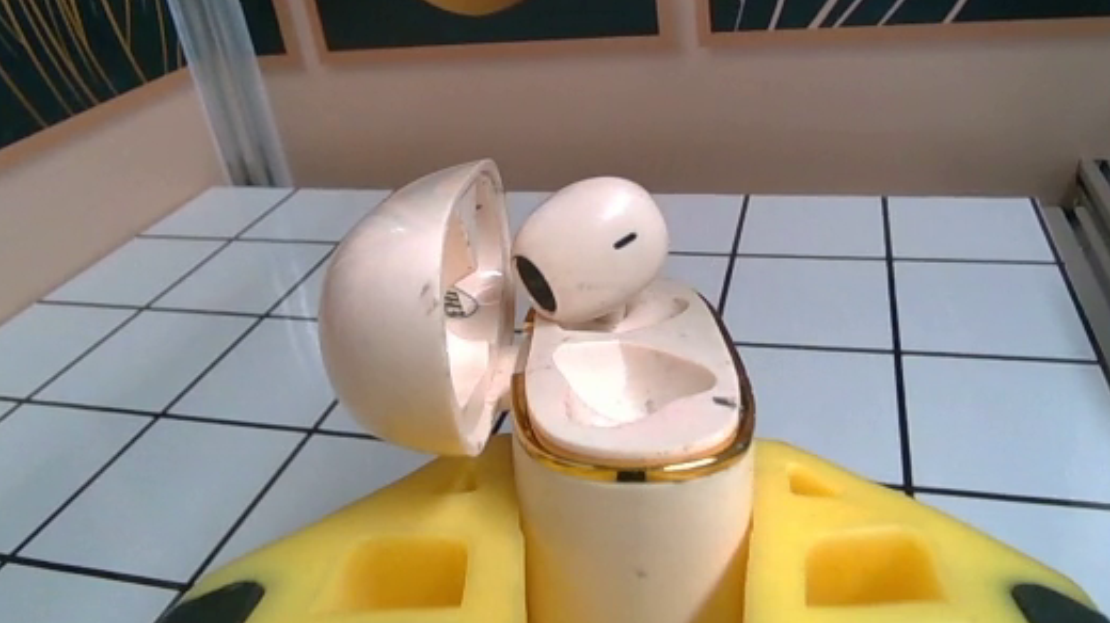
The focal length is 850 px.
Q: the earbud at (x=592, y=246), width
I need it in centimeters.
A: Something like 1.8 centimeters.
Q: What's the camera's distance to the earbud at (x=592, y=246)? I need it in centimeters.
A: Looks like 9.2 centimeters.
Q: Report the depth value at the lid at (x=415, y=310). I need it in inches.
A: The camera is 2.6 inches from the lid at (x=415, y=310).
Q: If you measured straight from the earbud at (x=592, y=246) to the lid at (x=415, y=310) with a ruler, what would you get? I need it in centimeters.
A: Best guess: 2.9 centimeters.
